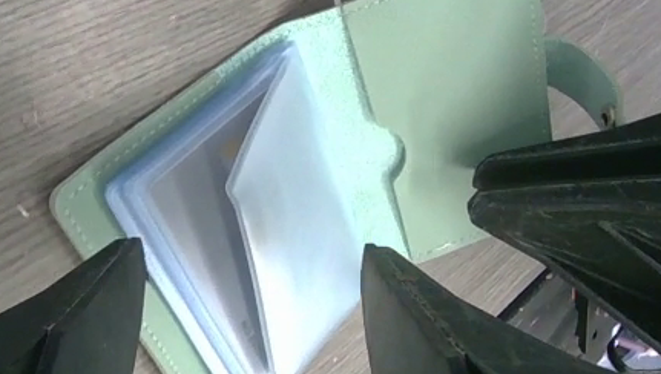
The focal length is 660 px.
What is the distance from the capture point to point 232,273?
194mm

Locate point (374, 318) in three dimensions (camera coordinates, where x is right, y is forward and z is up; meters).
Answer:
(0.008, 0.130, -0.025)

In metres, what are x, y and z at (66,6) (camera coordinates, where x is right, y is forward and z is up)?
(-0.061, 0.146, 0.042)

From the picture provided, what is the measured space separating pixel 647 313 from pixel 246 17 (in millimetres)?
152

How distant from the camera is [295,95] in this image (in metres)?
0.20

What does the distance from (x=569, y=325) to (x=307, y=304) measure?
25.4 centimetres

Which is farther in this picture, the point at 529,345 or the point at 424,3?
the point at 424,3

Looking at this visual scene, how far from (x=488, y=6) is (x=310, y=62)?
0.05 m

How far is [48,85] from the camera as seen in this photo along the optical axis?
0.486 ft

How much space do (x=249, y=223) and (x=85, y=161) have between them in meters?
0.05

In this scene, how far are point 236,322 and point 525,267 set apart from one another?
8.06 inches

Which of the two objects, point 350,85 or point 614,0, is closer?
point 350,85

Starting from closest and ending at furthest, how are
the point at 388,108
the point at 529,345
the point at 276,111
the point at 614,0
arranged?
the point at 529,345, the point at 276,111, the point at 388,108, the point at 614,0

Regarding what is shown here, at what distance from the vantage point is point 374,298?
0.13m

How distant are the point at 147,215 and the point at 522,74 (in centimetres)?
12.1

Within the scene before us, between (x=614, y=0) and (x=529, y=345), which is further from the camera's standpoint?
(x=614, y=0)

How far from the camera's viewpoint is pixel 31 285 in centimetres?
15.9

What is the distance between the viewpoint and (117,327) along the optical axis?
0.12 metres

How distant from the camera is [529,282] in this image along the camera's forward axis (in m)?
0.37

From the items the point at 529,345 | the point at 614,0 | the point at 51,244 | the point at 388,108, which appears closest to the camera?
the point at 529,345

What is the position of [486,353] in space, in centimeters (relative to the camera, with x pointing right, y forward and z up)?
(1.9, 8.5, -2.1)

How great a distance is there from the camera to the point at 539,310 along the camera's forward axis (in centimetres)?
38.3

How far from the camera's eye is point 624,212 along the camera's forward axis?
7.57 inches
